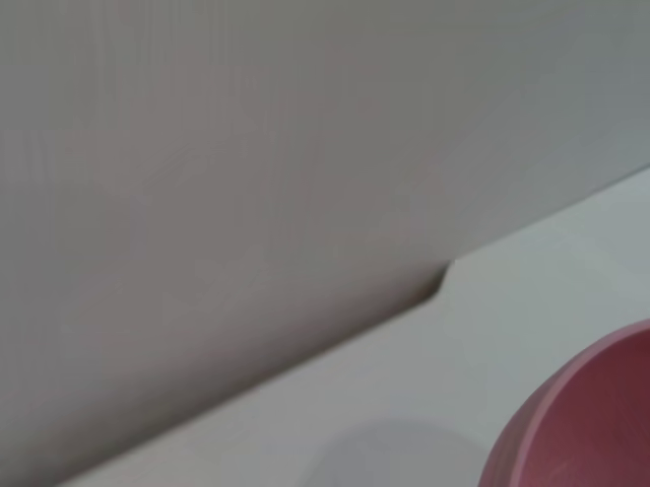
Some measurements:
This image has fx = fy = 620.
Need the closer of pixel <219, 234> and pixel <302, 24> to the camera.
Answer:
pixel <302, 24>
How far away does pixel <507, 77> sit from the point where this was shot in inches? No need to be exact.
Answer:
15 in
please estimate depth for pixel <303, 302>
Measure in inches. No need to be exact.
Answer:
16 in
